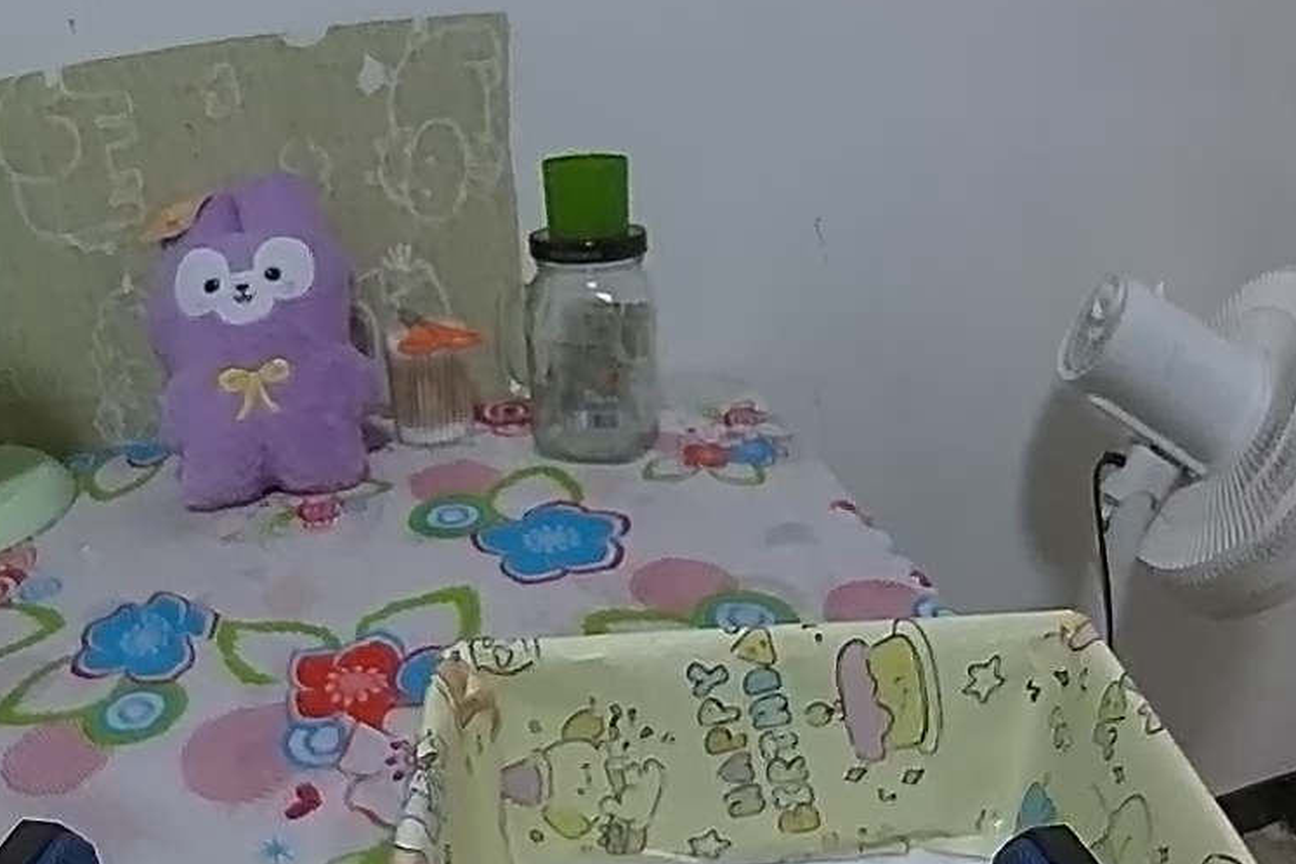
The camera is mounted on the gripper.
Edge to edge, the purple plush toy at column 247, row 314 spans 12.4 cm.
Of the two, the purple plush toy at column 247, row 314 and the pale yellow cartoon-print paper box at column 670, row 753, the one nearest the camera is the pale yellow cartoon-print paper box.
